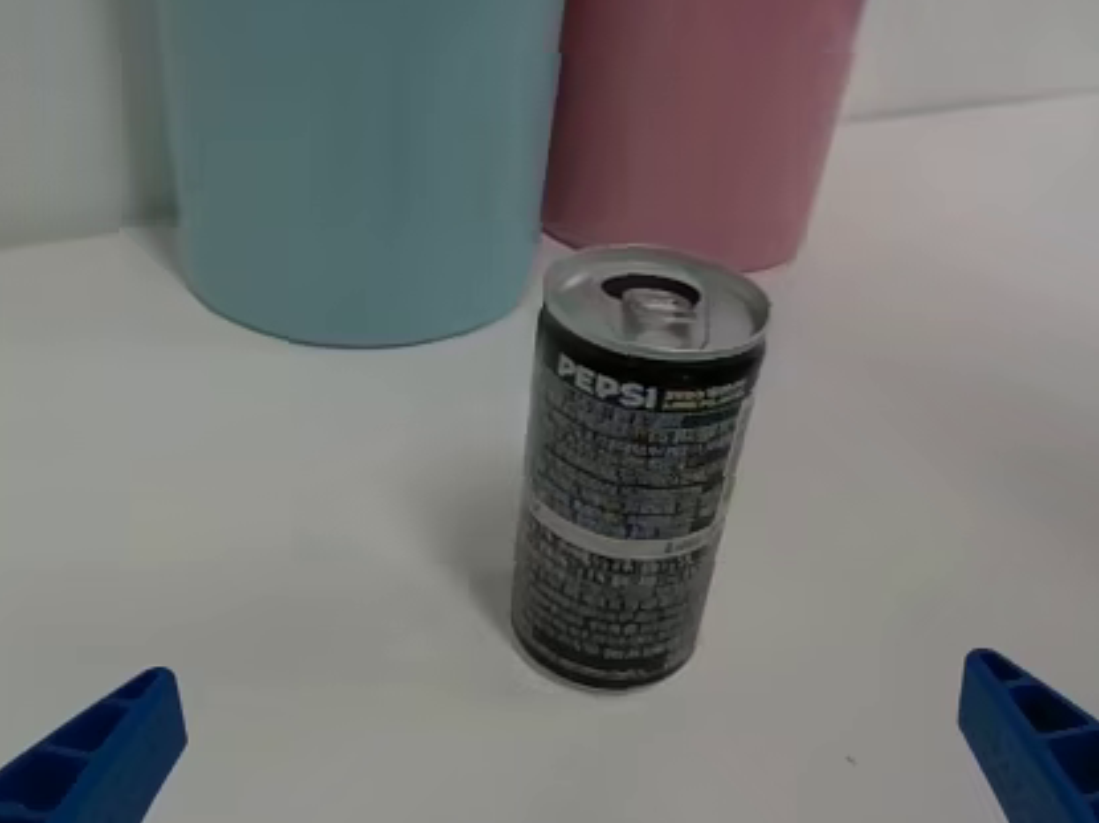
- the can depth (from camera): 0.233 meters
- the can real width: 0.050 meters
